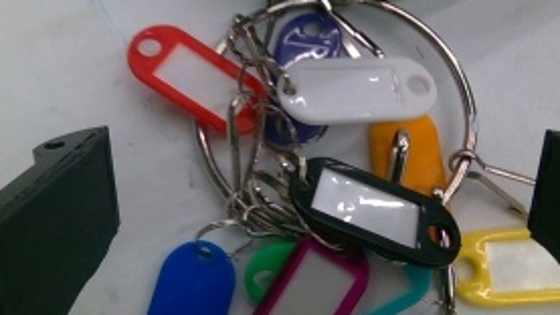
- Would the left-right distance between the blue tag @ (x=195, y=289) and the white tag @ (x=346, y=89) start shrinking if the blue tag @ (x=195, y=289) rolled toward the right of the picture?
= yes
- Scanning the photo from top to bottom, do you reach the white tag @ (x=346, y=89) after the blue tag @ (x=195, y=289)?
= no
- Which way, left or right in the camera's view, would the blue tag @ (x=195, y=289) move if kicked on the side turned toward the white tag @ (x=346, y=89)?
= left
- Measuring in pixels up from the bottom edge of the photo, is the blue tag @ (x=195, y=289) at a lesser height than the white tag @ (x=346, y=89)?
= yes
